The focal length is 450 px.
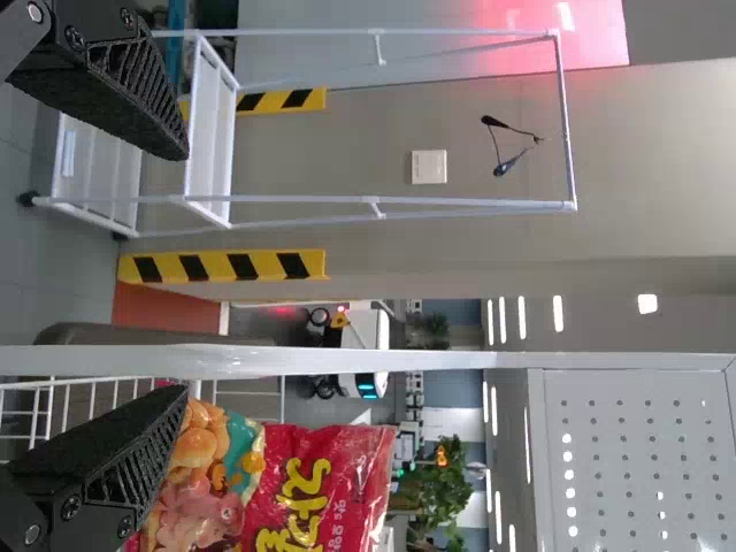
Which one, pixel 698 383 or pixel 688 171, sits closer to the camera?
pixel 698 383

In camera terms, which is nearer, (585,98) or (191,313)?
(585,98)

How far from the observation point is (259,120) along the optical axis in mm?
1697

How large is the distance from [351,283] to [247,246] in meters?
0.402

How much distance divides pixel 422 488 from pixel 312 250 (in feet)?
24.558

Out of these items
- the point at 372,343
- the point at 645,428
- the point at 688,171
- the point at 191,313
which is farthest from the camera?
the point at 372,343

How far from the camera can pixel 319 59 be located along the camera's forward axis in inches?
69.44

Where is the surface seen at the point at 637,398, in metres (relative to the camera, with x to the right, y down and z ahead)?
(0.252, 0.118, 0.417)

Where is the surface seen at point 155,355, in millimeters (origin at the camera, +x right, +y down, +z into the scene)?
(-103, 41, 219)

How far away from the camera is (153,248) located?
167.3 centimetres

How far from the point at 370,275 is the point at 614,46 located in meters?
1.180

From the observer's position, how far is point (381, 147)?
1595 millimetres

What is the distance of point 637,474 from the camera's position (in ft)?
1.331

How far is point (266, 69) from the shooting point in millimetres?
1789

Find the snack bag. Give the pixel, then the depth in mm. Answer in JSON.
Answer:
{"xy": [270, 484], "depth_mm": 379}

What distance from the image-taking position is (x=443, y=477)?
8126 millimetres

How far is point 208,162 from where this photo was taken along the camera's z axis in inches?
55.87

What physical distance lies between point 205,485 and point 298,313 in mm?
3780
